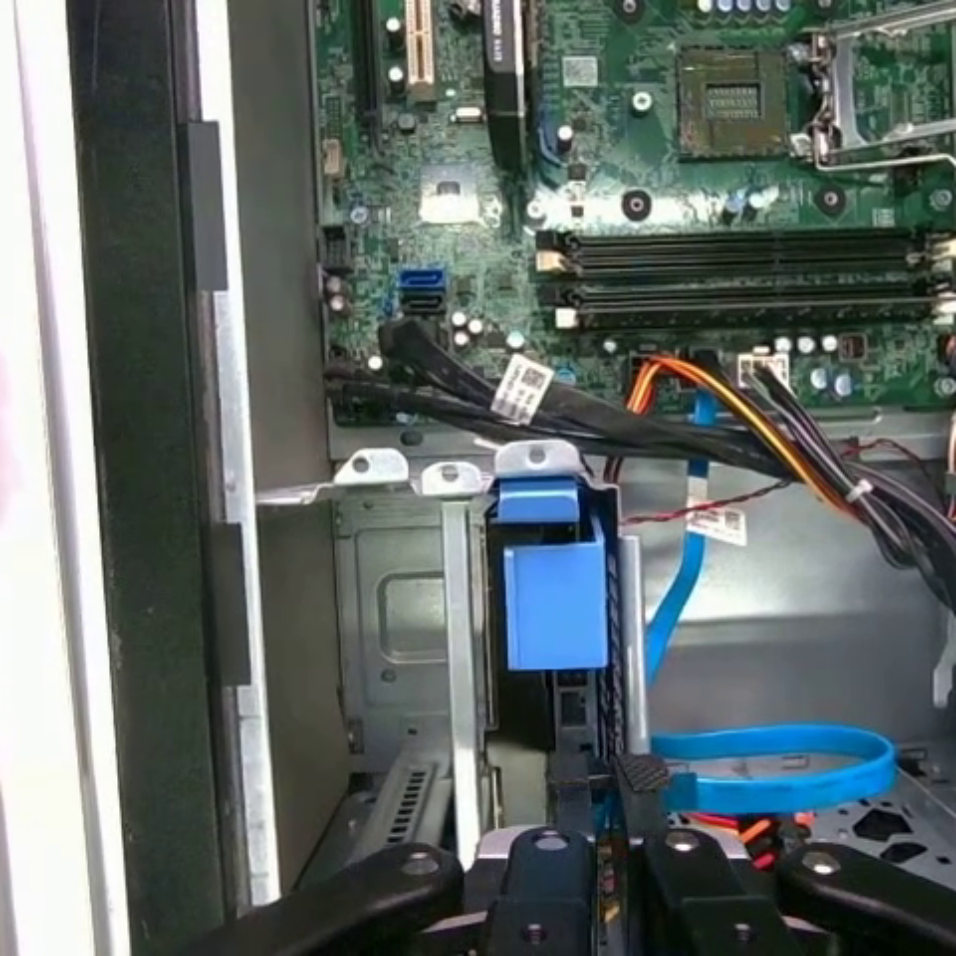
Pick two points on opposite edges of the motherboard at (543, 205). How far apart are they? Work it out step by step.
True size ≈ 24.2 cm
Edge pixels: (321, 205), (953, 205)
Size in pixels = 953 - 321 = 632 px
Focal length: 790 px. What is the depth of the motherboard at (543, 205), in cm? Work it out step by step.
Distance from the camera = focal length × true size / size in pixels = 790 × 24.2 / 632 = 30.2 cm
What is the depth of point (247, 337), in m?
0.15
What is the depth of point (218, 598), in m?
0.15
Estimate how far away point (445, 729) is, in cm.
31.9
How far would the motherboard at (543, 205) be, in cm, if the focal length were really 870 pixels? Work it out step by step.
Distance from the camera = focal length × true size / size in pixels = 870 × 24.2 / 632 = 33.3 cm
